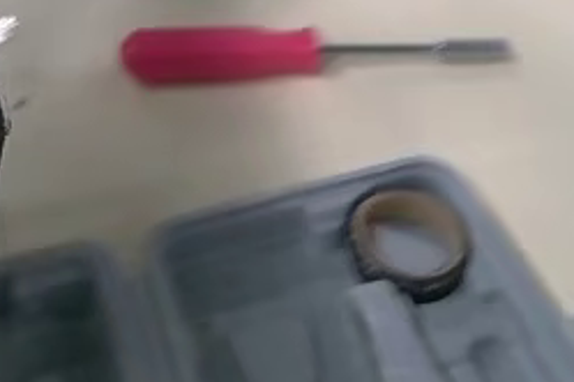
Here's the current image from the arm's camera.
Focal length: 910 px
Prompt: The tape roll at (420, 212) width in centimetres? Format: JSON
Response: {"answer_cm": 4.2}

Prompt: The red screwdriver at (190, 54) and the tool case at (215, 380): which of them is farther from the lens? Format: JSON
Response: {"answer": "red screwdriver"}

